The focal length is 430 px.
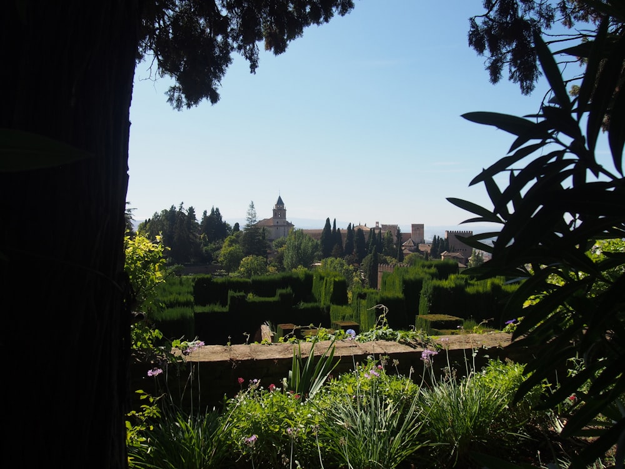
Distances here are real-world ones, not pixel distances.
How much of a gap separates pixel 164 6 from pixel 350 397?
3.27 metres

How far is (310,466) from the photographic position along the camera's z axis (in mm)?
2109

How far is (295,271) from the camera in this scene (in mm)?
14906

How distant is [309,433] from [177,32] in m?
3.34

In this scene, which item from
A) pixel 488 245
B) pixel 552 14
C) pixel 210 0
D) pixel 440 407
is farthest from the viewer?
pixel 210 0

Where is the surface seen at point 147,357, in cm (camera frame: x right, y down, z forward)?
(-113, 84, 293)

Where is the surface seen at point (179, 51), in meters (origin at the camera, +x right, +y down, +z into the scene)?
(-1.17, -1.60, 3.76)

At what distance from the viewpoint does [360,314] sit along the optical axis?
1010 cm

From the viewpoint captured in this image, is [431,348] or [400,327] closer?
[431,348]

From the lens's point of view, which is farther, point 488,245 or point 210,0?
point 210,0

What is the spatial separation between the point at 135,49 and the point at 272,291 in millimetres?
12935

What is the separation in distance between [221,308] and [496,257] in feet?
35.1

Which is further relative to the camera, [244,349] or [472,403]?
[244,349]

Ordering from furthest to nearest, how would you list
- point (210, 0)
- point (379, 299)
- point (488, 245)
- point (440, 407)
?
point (379, 299)
point (210, 0)
point (440, 407)
point (488, 245)

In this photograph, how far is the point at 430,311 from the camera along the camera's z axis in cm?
1046

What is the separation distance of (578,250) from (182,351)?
9.81ft

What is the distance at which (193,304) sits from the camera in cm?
985

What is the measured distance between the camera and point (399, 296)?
10203 millimetres

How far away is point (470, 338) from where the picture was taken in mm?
3848

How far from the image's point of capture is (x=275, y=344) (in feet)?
11.8

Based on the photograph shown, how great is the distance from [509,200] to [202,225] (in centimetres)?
6741

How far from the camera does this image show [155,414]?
2252 mm

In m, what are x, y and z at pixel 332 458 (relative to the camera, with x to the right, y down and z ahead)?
(0.10, 1.12, 2.16)
